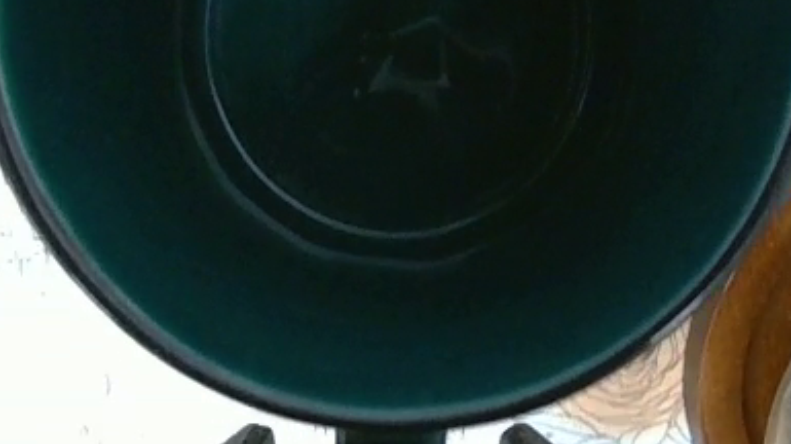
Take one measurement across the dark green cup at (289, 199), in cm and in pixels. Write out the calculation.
Physical span ≈ 7.9 cm
Opposite edges: (21, 199), (767, 199)
Span in the image = 767 - 21 = 746 px
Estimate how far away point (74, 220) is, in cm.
9.7
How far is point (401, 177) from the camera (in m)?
0.167
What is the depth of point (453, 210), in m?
0.167
